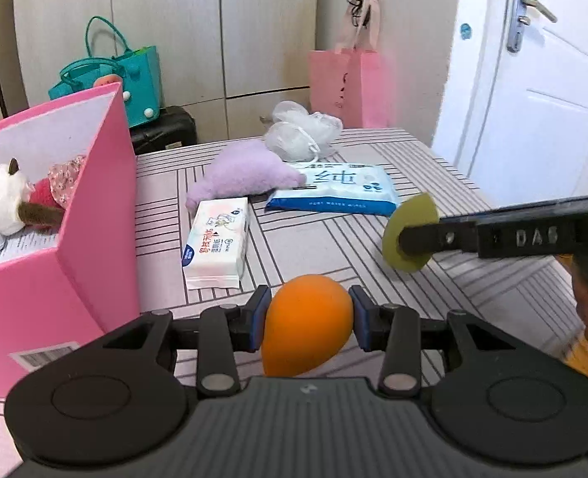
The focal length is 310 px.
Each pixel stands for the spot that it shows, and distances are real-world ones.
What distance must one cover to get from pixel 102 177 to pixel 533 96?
918 millimetres

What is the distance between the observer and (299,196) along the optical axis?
27.8 cm

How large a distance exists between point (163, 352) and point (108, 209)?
0.463ft

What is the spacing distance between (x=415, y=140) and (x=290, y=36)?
2.566 feet

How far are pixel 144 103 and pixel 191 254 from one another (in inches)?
28.03

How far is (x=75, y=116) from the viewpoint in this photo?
0.27m

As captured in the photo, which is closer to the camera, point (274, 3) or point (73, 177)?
point (73, 177)

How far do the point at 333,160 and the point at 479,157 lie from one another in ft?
1.73

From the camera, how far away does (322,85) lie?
0.86m

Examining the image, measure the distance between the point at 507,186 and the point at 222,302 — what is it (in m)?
0.92

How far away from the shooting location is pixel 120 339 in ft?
0.25

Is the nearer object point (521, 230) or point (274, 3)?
point (521, 230)

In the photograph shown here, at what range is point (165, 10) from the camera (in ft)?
2.31

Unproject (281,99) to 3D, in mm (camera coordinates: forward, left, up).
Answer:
(1090, 50, 523)

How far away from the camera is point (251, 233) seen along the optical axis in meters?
0.27

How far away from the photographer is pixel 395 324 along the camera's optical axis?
0.10m

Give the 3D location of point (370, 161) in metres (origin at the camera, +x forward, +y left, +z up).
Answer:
(0.368, -0.094, 0.095)

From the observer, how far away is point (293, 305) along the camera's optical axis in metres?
0.13

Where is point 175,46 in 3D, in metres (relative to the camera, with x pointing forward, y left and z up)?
(0.799, 0.387, 0.602)

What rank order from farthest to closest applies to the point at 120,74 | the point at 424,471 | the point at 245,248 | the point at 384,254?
the point at 120,74 > the point at 245,248 > the point at 384,254 > the point at 424,471

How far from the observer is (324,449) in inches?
1.68

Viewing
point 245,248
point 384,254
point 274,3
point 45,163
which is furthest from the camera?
point 274,3

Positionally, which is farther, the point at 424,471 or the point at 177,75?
the point at 177,75
